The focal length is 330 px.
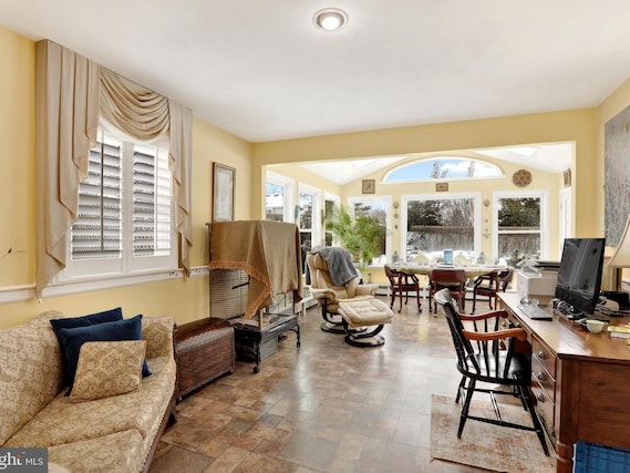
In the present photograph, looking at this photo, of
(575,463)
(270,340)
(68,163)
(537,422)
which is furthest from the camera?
(270,340)

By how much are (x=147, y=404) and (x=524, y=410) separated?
2.62 meters

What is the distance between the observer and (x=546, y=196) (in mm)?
6523

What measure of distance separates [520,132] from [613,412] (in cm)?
295

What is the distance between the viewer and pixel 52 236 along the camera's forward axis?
2337mm

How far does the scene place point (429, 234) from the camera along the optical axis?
7419 mm

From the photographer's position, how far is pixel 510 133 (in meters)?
3.57

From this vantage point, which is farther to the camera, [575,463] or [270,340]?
[270,340]

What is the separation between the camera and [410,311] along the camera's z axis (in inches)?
232

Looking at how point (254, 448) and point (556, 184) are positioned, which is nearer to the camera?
point (254, 448)

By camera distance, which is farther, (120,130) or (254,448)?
(120,130)

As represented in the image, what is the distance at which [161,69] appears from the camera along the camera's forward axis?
2712mm

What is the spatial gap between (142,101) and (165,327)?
197cm

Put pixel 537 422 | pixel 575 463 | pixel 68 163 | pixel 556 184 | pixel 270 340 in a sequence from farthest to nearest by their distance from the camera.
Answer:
pixel 556 184
pixel 270 340
pixel 68 163
pixel 537 422
pixel 575 463

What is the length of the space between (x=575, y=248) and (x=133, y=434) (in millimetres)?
3011

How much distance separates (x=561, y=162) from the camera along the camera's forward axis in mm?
5773

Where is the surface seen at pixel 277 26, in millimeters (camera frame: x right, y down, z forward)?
(-233, -1321, 2107)

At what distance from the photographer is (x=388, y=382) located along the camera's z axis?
3022mm

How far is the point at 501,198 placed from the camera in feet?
22.6

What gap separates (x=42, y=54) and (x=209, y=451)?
2.85 m

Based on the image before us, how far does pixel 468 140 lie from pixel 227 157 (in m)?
2.89

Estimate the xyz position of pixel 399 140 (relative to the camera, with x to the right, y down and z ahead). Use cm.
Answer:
(103, -117, 402)

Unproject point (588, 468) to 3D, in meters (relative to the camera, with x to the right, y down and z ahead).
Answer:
(1.37, 1.16, 1.63)
